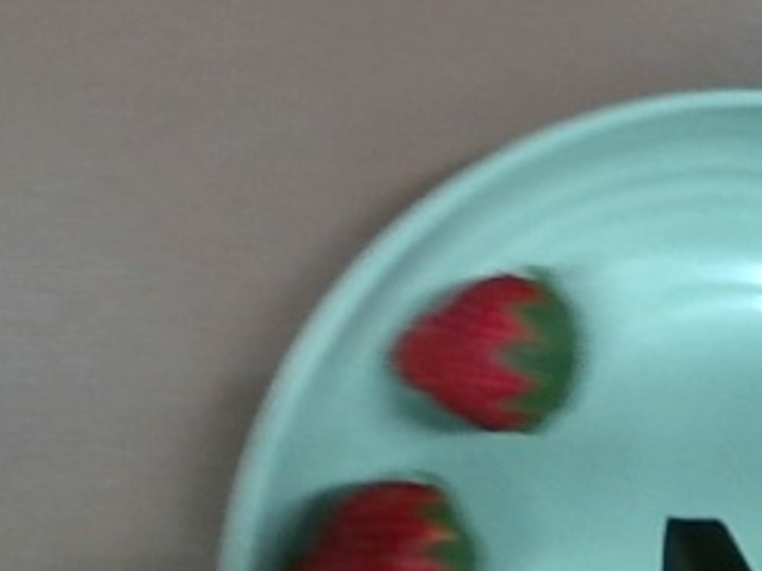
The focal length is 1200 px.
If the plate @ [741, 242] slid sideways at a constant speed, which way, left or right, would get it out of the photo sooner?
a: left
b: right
b
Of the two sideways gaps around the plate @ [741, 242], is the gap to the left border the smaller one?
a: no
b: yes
a
